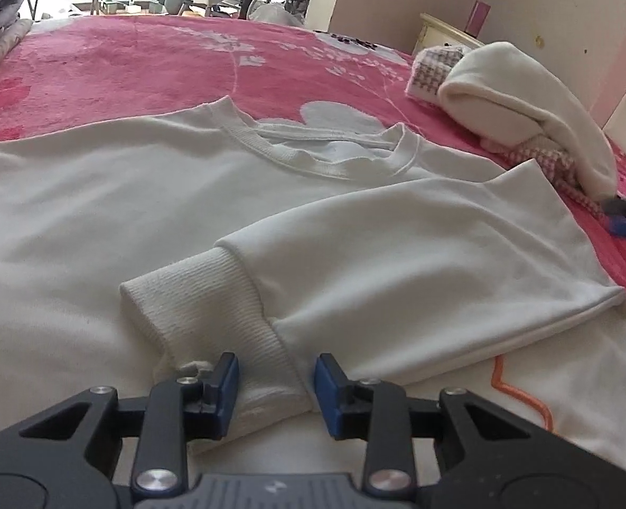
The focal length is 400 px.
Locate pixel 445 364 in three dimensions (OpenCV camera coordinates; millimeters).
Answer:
(65, 53, 180)

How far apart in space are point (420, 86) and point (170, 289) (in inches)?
19.98

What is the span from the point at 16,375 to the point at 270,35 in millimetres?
614

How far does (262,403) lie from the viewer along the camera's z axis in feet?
0.491

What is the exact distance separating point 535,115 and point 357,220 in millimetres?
422

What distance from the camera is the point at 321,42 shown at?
628 millimetres

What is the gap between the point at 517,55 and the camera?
21.36 inches

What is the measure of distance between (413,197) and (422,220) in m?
0.018

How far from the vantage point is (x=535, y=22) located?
130.6cm

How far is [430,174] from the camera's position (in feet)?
1.118

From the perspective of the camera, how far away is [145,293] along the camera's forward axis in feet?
0.529

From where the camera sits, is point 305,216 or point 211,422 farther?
point 305,216

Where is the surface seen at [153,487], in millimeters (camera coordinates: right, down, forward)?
(-26, 40, 55)

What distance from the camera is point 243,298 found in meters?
0.176

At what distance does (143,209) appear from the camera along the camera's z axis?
218 millimetres

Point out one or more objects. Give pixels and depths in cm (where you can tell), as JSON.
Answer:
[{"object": "pink floral bedspread", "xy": [166, 55], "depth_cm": 41.9}, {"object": "orange cord", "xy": [521, 396]}]

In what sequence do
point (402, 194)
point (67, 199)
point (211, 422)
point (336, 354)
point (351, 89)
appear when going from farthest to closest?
point (351, 89) > point (402, 194) > point (67, 199) > point (336, 354) > point (211, 422)

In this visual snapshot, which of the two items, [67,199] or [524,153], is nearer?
[67,199]
